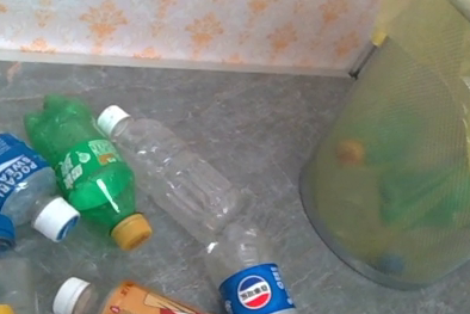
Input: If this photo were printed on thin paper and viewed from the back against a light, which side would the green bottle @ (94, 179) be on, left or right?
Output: right
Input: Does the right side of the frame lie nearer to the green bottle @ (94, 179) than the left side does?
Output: no
